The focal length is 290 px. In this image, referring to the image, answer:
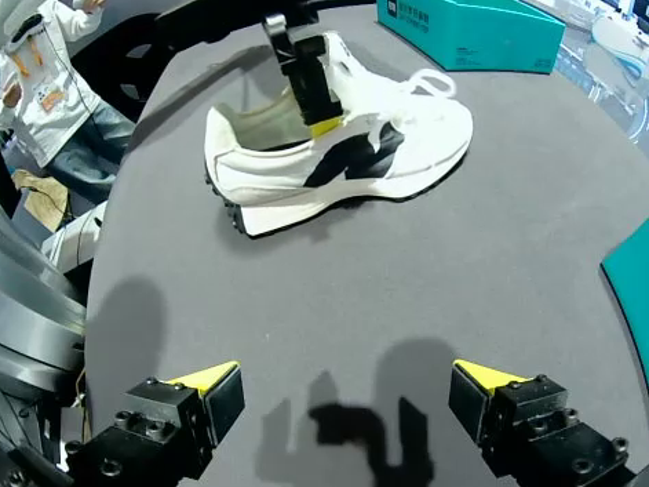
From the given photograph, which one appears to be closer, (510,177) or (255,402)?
(255,402)

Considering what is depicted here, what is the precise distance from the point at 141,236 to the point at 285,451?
30.3cm

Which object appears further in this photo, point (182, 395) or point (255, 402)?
point (255, 402)

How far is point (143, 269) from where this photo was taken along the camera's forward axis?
298 mm

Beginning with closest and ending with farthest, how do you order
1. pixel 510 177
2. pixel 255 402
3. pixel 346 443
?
pixel 346 443
pixel 255 402
pixel 510 177

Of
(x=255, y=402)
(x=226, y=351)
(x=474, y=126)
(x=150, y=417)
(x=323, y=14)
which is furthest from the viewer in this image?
(x=323, y=14)

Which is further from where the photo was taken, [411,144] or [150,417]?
[411,144]

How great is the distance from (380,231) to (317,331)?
0.112 m

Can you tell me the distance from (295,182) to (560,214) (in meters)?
0.294

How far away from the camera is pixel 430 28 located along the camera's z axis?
1.355 ft

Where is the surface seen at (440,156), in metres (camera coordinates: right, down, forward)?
(0.114, -0.089, 0.269)

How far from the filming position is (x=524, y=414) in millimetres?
56

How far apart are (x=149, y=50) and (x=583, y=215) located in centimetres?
281.7

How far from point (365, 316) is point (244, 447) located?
15.3cm

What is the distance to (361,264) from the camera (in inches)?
10.26

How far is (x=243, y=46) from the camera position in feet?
2.098

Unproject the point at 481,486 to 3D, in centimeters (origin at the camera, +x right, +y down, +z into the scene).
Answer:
(11.9, 18.8, 14.2)

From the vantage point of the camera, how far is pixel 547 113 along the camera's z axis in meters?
0.351

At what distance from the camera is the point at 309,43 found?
156mm

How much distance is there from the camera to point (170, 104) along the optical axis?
517 millimetres

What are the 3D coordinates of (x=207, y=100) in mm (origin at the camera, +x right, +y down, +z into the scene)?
(-228, -277, 483)

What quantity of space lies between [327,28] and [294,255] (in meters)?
0.687

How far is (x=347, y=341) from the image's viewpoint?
227 mm
